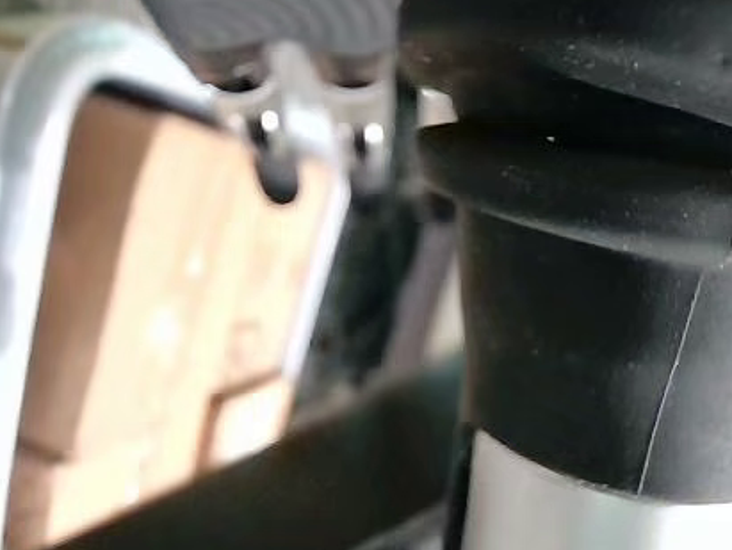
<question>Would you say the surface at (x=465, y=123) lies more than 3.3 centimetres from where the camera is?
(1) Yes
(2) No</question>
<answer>(1) Yes</answer>
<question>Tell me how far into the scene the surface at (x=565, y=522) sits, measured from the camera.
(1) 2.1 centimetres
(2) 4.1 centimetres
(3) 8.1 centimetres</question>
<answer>(3) 8.1 centimetres</answer>
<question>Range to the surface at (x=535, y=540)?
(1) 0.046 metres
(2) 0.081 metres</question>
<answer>(2) 0.081 metres</answer>
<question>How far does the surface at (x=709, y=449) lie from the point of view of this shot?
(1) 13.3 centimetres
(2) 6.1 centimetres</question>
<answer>(2) 6.1 centimetres</answer>
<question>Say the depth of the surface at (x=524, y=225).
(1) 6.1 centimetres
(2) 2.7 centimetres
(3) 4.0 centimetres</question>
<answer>(1) 6.1 centimetres</answer>
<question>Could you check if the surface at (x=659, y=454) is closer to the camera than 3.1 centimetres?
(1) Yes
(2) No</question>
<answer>(2) No</answer>
